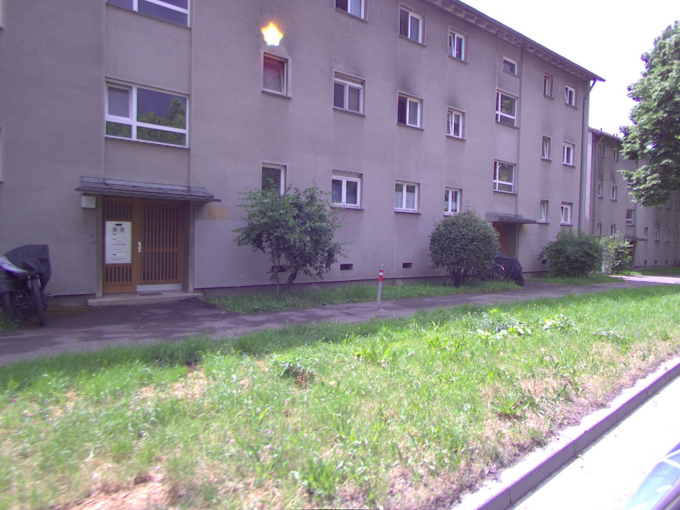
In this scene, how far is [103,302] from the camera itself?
874 cm

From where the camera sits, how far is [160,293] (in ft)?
32.2

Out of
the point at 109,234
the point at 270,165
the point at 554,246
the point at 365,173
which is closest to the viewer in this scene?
the point at 109,234

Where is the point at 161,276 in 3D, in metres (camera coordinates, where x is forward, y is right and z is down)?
(10.11, -4.29, 0.49)

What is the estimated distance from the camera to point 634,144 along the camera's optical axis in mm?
22343

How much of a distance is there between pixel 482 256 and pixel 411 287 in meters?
2.45

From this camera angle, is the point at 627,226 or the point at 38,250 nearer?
the point at 38,250

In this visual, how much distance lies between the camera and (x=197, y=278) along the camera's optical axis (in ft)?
33.1

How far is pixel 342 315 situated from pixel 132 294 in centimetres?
508

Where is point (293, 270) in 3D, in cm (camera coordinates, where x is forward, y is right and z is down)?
(955, -105, 33)

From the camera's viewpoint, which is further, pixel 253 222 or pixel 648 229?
pixel 648 229

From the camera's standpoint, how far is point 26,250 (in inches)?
286

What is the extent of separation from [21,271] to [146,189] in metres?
3.01

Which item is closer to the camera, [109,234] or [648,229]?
[109,234]

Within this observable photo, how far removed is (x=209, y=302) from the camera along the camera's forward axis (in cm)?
933

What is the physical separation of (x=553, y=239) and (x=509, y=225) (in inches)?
93.6

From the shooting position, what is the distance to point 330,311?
819 centimetres

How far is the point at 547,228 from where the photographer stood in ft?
62.8

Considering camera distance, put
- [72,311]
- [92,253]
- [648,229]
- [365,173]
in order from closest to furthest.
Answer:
[72,311]
[92,253]
[365,173]
[648,229]

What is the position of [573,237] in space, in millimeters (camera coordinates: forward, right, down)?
(17326, 9532, -691)

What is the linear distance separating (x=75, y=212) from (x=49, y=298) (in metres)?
2.21

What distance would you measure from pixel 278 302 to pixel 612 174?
3081 centimetres

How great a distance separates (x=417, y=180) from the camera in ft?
47.0
